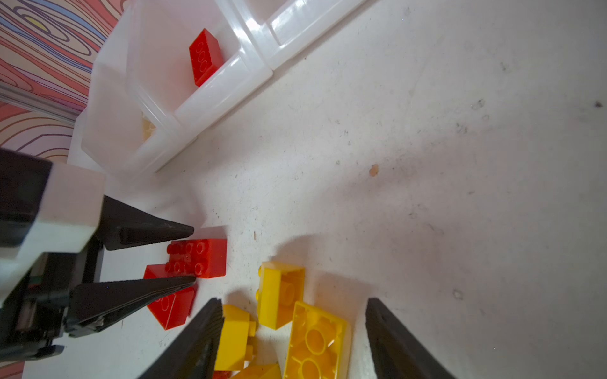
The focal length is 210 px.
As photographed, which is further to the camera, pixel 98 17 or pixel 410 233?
pixel 98 17

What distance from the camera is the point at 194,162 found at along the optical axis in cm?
25.2

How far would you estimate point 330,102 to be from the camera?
174mm

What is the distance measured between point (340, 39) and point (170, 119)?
0.17 m

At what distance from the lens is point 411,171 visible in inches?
5.36

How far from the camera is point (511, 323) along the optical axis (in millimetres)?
104

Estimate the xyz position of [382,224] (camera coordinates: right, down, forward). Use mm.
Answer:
(49, 21, 138)

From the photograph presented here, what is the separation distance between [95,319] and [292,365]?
135mm

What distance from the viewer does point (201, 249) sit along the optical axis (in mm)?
184

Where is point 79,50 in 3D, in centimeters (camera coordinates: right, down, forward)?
(-52.0, -30.4, 46.2)

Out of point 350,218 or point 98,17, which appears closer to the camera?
point 350,218

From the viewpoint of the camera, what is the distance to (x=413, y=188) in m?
0.13

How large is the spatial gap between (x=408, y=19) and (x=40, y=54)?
2.535 ft

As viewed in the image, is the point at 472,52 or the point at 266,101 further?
the point at 266,101

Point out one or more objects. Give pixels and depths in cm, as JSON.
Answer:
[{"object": "red lego", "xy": [204, 58], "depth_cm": 23.5}, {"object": "containers", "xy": [222, 94], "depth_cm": 18.8}]

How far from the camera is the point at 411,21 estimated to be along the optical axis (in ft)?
0.51

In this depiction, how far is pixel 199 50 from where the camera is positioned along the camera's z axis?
0.24m

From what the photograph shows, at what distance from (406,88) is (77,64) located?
2.462 feet
